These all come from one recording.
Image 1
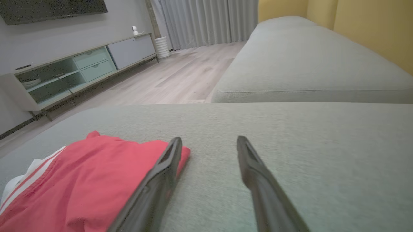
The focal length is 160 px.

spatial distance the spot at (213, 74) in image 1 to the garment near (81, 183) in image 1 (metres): 1.72
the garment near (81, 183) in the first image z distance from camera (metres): 0.17
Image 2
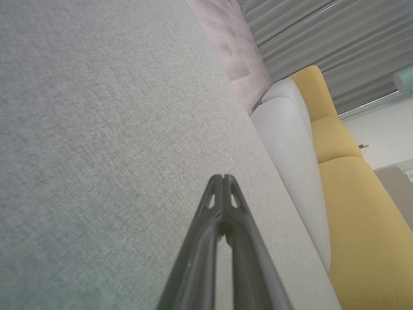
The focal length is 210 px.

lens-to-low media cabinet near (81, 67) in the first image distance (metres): 1.69
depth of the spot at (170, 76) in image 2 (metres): 0.22
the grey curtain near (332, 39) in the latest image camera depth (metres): 2.89
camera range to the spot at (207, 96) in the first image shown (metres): 1.30
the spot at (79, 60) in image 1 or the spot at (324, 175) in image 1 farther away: spot at (79, 60) in image 1
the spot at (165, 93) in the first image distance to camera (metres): 1.53
